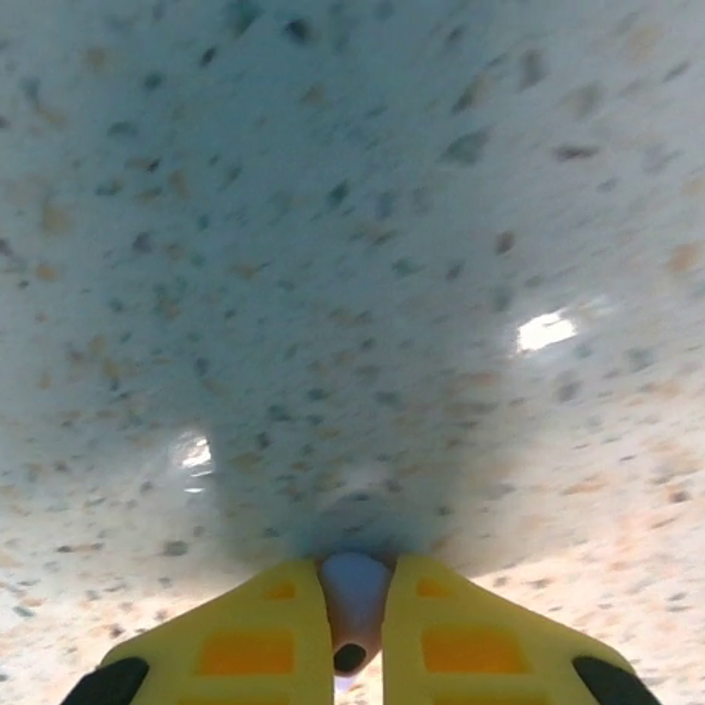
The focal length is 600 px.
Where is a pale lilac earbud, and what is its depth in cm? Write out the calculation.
Position in the image: (350, 603)
Opposite edges: (353, 553), (370, 660)
Size in pixels = √((370 - 353)² + (660 - 553)²) = 108 px
True size ≈ 1.5 cm
Distance from the camera = focal length · true size / size in pixels = 600 · 1.5 / 108 = 8.3 cm
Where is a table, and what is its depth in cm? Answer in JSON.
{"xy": [347, 229], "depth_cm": 6.9}
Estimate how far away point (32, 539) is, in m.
0.09
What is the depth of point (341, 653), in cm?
8.5
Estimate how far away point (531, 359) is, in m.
0.08
